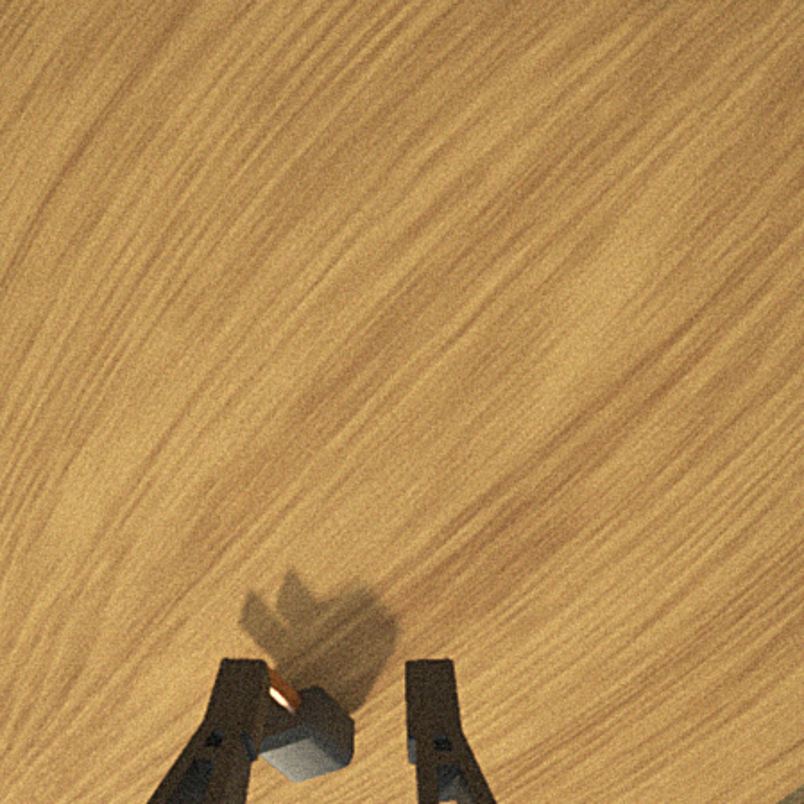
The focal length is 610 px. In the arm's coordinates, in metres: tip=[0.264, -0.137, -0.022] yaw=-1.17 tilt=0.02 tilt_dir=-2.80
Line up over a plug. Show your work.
Plug: at (305, 733)
Spot straight below the gripper: (352, 505)
Offset right in the image ≈ -0.016 m
Offset up in the image ≈ -0.061 m
Image right, in the arm's axes = (cos(yaw), sin(yaw)) = (cos(-1.17), sin(-1.17)) = (0.390, -0.921)
Image up, in the arm's axes = (-sin(yaw), cos(yaw)) = (0.921, 0.390)
Move = offset right · image right + offset up · image up = -0.016 · (0.390, -0.921) + (-0.061) · (0.921, 0.390) = (-0.062, -0.009) m
New position = tip + move = (0.264, -0.137) + (-0.062, -0.009) = (0.202, -0.146) m
Length of the move = √((-0.062)² + (-0.009)²) = 0.063 m
Lined up already (within 0.02 m)? 0.063 ≥ 0.02, so no
